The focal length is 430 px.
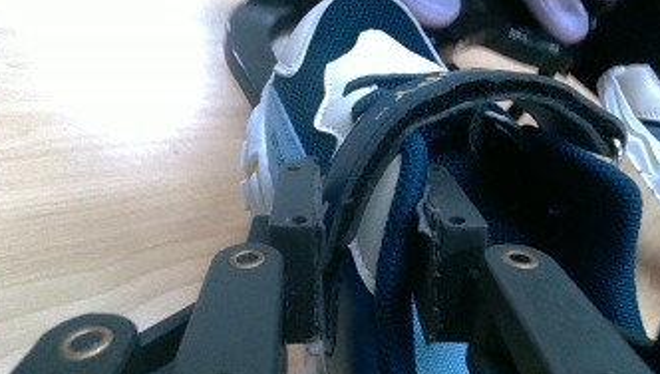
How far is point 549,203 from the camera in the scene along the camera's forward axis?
0.10 m

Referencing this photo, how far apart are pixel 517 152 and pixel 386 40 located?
0.08 metres

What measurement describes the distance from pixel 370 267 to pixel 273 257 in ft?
0.08

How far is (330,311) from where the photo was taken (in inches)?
3.62

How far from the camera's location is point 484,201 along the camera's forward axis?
0.13 meters

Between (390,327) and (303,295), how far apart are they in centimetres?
1.9

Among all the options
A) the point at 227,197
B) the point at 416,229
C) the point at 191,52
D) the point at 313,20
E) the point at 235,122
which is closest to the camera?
the point at 416,229

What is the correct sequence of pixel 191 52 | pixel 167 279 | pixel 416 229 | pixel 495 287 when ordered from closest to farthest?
pixel 495 287 < pixel 416 229 < pixel 167 279 < pixel 191 52

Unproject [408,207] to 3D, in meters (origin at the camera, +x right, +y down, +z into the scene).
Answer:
(0.016, 0.004, 0.089)

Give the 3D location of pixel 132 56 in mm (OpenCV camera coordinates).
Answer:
(-144, -95, 317)

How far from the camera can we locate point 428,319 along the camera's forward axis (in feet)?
0.27

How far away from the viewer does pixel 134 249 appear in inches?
8.47

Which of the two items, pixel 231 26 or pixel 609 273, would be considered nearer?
pixel 609 273

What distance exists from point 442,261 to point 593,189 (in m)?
0.04

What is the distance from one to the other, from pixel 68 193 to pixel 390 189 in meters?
0.20

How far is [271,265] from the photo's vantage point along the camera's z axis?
0.239 ft

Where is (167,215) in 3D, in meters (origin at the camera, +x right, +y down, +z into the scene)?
(-0.089, 0.016, 0.236)

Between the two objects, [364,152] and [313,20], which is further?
[313,20]

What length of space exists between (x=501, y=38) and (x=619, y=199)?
0.824 feet

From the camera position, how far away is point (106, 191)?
9.17 inches

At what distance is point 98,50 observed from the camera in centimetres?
30.9

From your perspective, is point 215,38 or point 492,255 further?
point 215,38

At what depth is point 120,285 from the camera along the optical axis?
0.657ft
